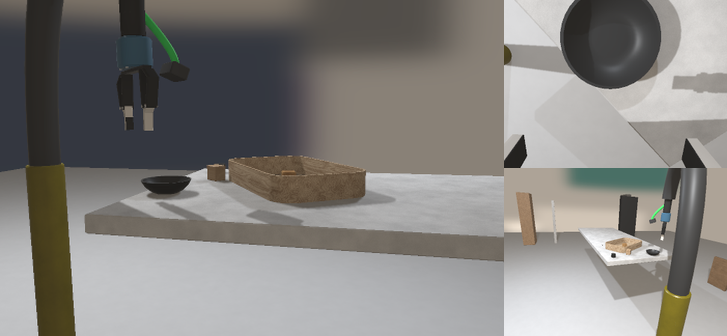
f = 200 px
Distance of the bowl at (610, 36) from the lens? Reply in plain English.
0.201 m, roughly.

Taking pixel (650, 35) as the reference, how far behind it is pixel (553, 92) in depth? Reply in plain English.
Around 0.695 m, I think.

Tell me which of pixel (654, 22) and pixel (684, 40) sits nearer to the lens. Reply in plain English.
Pixel (654, 22), it seems.

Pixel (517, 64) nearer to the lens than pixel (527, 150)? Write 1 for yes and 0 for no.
1

